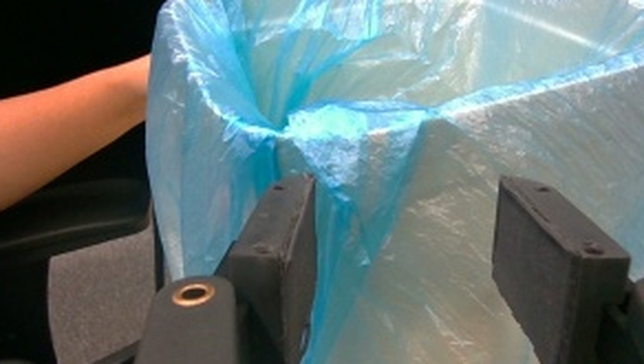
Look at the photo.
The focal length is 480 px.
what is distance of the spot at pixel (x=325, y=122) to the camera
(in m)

0.111

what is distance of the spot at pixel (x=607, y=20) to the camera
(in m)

0.188

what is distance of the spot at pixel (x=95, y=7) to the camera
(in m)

1.075

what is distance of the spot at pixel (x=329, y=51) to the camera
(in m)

0.254

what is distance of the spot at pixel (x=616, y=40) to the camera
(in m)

0.186

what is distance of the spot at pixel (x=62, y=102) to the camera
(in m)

0.417

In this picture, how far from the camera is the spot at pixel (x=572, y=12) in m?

0.203

